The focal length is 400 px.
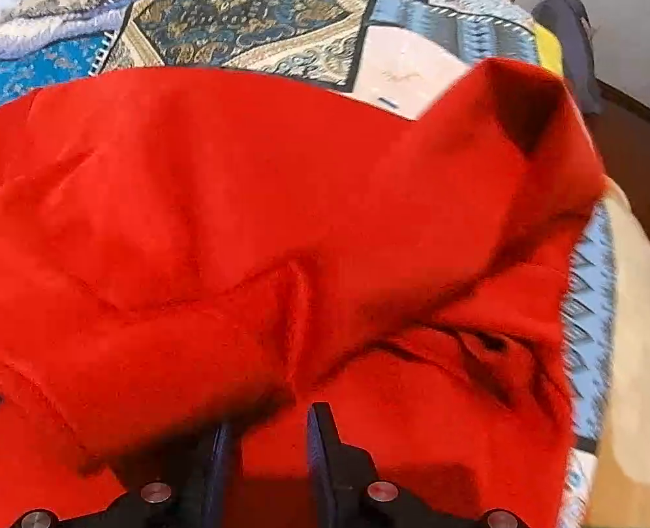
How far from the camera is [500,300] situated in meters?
0.142

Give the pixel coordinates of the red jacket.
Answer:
(200,210)

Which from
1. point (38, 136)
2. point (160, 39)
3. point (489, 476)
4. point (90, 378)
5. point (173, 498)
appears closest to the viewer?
point (173, 498)

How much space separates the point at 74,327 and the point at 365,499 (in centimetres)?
9.8

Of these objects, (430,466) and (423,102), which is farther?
(423,102)

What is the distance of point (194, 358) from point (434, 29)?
1.226 ft

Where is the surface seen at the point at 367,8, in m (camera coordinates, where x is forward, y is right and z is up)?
(0.302, 0.045, 0.226)

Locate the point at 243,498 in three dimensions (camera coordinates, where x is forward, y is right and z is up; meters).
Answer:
(0.099, -0.022, -0.067)

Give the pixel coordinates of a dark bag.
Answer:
[571,27]

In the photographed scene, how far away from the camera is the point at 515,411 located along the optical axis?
0.441 feet

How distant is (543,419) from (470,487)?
4.5cm

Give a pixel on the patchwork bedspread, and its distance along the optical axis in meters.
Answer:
[246, 14], 0.294 meters

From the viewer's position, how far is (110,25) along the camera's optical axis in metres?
0.326

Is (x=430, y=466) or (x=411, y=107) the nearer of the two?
(x=430, y=466)

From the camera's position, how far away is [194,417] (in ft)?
0.335

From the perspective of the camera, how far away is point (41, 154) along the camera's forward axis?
220 mm

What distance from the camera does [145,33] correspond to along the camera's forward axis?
0.307 meters

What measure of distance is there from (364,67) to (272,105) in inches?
4.66

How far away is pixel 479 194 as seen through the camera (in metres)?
0.144

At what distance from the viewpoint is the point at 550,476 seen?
0.120 meters
